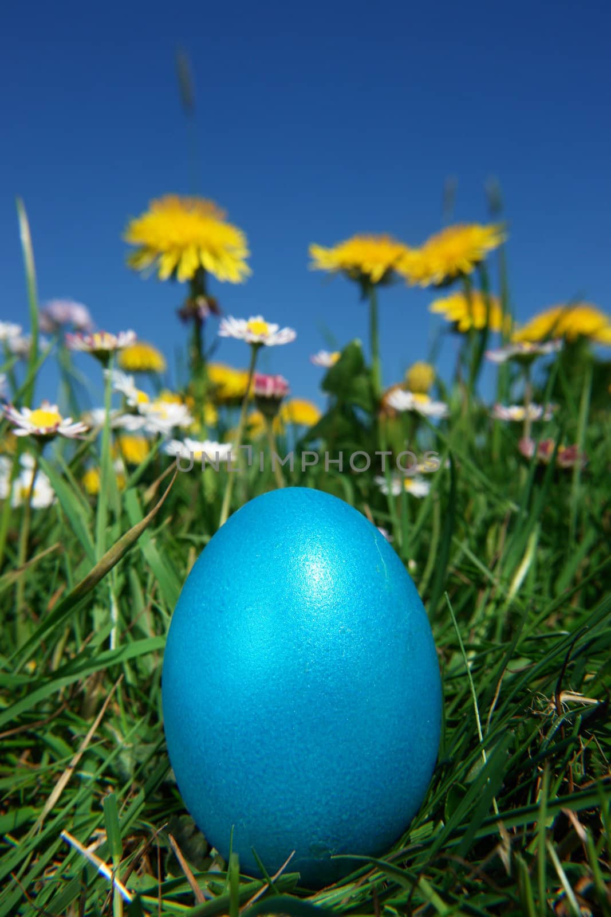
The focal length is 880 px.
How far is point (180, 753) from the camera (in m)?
0.130
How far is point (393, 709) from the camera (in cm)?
12.7
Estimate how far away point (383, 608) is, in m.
0.131
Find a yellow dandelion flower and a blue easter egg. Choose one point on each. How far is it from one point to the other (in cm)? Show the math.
Yellow dandelion flower: at (187, 240), depth: about 30.0 cm
Blue easter egg: at (299, 688), depth: about 12.5 cm
Offset in the image plane: about 11.4 cm
Depth offset = 30.0 - 12.5 = 17.5 cm
Total distance = sqrt(offset in the image plane^2 + depth offset^2) = sqrt(11.4^2 + 17.5^2) = 20.9 cm
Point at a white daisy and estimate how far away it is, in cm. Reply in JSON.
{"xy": [256, 331], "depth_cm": 18.6}
